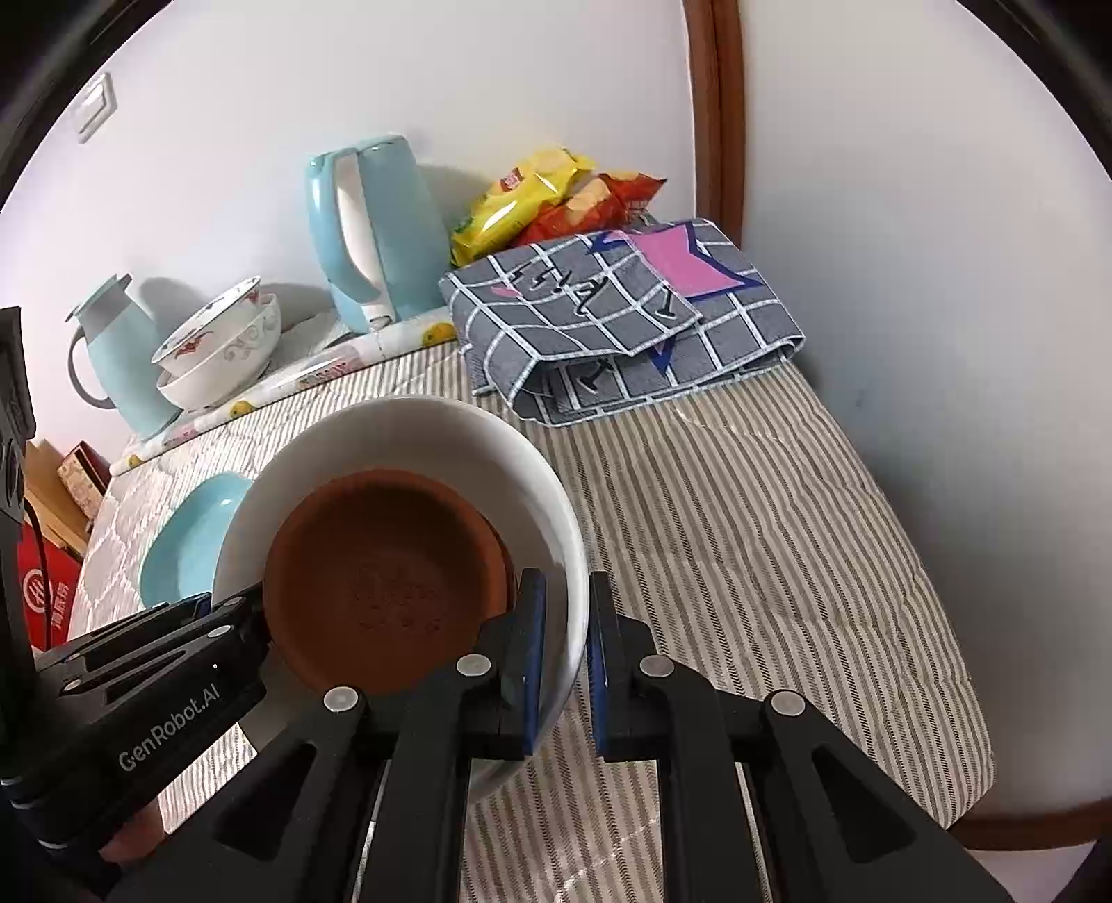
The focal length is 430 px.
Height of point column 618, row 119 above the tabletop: 0.16 m
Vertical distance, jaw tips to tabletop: 0.10 m
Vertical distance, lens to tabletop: 0.23 m
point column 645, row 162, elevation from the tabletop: 0.10 m
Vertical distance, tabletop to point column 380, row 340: 0.03 m
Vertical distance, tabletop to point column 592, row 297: 0.04 m
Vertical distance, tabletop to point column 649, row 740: 0.15 m
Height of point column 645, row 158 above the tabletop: 0.10 m
